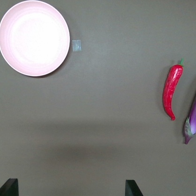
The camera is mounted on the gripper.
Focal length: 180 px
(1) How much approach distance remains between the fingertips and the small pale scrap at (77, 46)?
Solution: 370 mm
